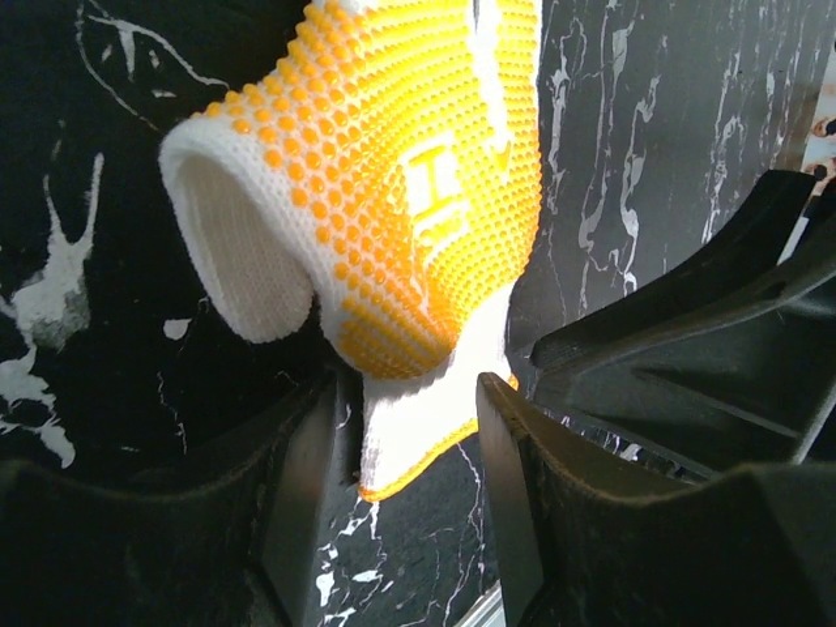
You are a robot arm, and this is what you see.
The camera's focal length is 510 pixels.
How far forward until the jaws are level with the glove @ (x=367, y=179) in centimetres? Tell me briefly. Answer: Close to 1.2cm.
